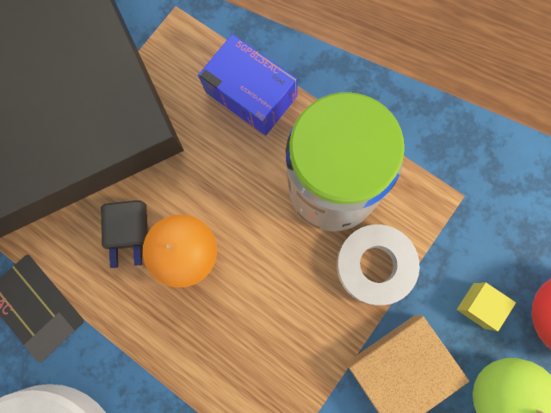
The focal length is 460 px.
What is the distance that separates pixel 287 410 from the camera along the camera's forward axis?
399mm

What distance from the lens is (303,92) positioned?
453 mm

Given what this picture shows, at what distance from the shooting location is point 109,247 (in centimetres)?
41.6

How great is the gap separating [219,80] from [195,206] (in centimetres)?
11.8

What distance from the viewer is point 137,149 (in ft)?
1.330

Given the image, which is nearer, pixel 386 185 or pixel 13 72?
pixel 386 185

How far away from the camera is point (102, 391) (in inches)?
16.14

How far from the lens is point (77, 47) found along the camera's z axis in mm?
427

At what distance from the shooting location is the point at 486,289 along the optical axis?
38.3 cm

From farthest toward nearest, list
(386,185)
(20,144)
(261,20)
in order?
1. (261,20)
2. (20,144)
3. (386,185)

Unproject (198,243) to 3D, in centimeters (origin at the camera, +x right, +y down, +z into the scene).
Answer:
(-6.3, 3.0, 37.8)

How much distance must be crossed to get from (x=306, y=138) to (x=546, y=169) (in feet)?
0.847

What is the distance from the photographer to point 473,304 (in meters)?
0.382

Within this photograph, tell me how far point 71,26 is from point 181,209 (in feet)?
0.650

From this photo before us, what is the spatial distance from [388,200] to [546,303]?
5.88 inches

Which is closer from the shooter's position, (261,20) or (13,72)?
(13,72)

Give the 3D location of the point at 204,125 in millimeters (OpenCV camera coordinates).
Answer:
(-69, -79, 451)

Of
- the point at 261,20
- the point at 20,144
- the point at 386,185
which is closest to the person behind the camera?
the point at 386,185

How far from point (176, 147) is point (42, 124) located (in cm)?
11.8

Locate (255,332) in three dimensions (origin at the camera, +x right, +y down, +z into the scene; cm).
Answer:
(-1.8, 11.2, 41.3)

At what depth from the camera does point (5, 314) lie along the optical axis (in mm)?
425

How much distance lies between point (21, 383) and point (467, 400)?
1.280 ft

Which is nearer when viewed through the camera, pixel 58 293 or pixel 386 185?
pixel 386 185
